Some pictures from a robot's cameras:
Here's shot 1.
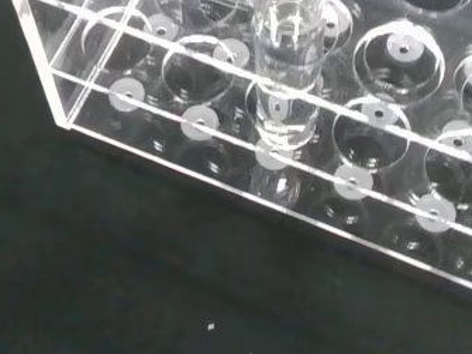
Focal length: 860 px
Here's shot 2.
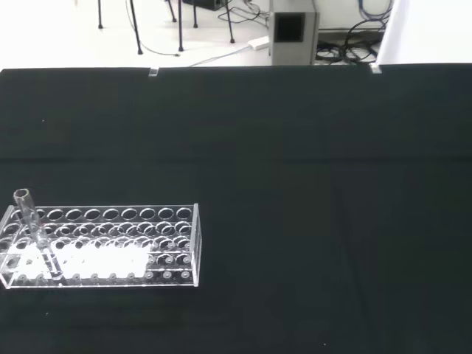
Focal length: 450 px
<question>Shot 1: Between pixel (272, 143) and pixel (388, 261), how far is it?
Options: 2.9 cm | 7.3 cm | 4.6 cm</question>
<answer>4.6 cm</answer>
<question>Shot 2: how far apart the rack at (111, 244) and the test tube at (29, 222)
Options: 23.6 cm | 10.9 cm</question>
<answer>10.9 cm</answer>
